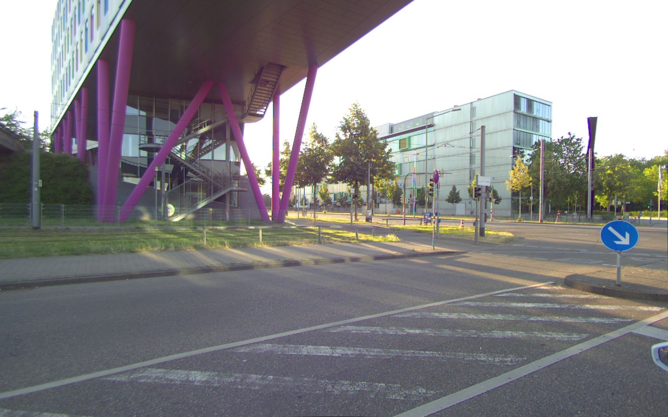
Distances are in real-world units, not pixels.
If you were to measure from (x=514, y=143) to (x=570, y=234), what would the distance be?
60234 millimetres

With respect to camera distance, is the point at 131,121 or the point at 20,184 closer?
the point at 20,184

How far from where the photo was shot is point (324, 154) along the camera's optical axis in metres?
47.4

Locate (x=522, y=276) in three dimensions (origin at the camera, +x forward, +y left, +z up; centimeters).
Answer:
(806, -437, -149)

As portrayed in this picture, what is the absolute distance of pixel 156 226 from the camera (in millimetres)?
21186

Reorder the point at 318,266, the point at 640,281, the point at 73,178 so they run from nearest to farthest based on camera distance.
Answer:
1. the point at 640,281
2. the point at 318,266
3. the point at 73,178

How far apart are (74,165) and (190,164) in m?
10.8

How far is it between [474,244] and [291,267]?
10.7 meters

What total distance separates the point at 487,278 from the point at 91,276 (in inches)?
350

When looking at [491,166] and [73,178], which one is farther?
[491,166]

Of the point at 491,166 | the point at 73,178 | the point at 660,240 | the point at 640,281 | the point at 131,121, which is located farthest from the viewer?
the point at 491,166

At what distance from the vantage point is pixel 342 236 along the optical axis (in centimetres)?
1784

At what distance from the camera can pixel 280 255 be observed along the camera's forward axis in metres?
10.8

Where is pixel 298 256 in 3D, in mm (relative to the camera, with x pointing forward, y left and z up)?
(10769, 1202, -1366)

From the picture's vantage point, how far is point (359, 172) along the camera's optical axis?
3820cm

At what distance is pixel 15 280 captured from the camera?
6831mm

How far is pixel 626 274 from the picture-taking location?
7117 mm

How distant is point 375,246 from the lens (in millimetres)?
13723

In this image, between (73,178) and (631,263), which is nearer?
(631,263)

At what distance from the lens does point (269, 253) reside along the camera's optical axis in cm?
1098

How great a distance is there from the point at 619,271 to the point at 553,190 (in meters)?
60.6

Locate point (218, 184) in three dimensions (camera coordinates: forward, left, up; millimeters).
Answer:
(32790, 11294, 2409)

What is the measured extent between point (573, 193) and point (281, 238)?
77.3 metres
